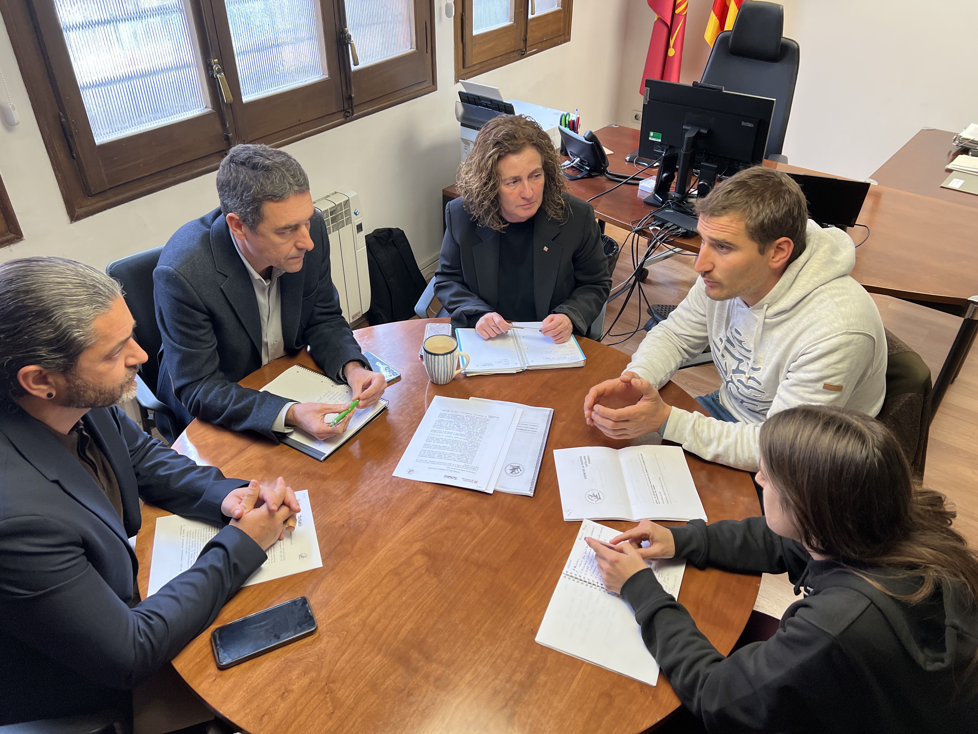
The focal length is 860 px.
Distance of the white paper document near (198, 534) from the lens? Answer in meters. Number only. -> 1.51
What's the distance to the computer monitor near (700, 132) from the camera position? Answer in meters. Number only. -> 2.55
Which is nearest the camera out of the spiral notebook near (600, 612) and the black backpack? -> spiral notebook
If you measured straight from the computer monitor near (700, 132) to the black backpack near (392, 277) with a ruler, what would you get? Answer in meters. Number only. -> 1.14
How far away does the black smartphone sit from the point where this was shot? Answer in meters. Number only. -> 1.35
